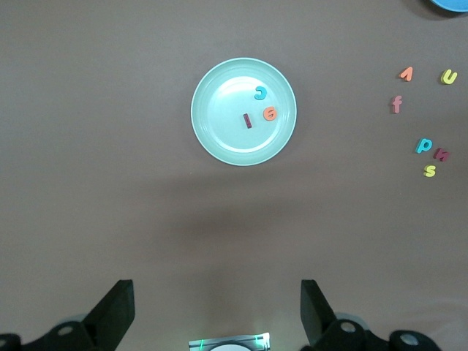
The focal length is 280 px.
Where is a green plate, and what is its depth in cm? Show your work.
Location: (219, 131)
Edges: (243, 58), (243, 165)
Apparent size = 165 - 58 = 107 px
Real size: about 19.8 cm
Distance = focal length * real size / apparent size = 280 * 19.8 / 107 = 51.8 cm
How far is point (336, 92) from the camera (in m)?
0.552
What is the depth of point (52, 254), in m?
0.610
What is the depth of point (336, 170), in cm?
58.9
